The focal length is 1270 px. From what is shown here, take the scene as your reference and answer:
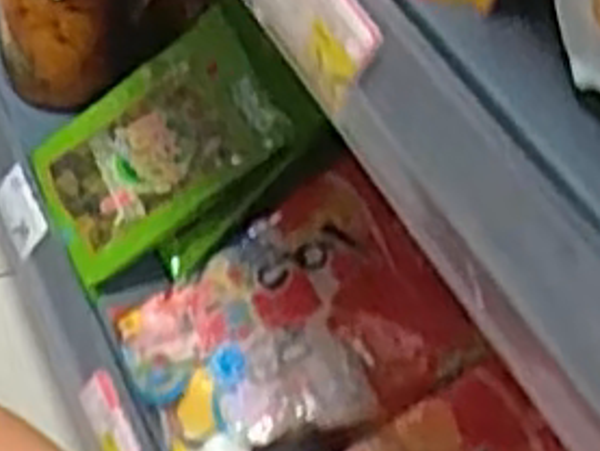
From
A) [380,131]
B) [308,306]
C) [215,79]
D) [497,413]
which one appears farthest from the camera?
[215,79]

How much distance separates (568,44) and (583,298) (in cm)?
8.6

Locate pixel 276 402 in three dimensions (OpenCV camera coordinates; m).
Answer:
(-0.015, 0.103, 0.754)

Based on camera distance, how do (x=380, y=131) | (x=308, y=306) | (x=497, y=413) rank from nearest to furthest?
(x=380, y=131) < (x=497, y=413) < (x=308, y=306)

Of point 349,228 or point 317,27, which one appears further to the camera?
point 349,228

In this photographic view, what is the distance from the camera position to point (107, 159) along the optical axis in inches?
35.21

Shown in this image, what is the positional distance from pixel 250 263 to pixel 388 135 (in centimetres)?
36.4

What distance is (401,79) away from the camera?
0.446 meters

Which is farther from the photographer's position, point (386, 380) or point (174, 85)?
point (174, 85)

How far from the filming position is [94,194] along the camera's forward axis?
88.5 centimetres

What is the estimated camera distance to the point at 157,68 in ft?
3.015

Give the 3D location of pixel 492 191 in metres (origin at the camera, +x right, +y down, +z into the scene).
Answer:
(0.060, -0.011, 0.411)

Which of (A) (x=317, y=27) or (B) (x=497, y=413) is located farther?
(B) (x=497, y=413)

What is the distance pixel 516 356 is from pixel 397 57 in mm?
113

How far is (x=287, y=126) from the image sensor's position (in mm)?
839

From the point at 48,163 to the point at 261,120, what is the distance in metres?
0.178

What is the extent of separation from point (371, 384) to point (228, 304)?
0.105m

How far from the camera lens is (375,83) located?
1.492 feet

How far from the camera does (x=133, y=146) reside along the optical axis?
0.893 meters

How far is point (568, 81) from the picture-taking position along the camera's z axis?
1.402 ft

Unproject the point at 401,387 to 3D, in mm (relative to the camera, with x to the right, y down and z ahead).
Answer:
(56, 90, 731)

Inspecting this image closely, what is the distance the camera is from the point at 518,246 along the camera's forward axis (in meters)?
0.401

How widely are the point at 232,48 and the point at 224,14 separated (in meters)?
0.029
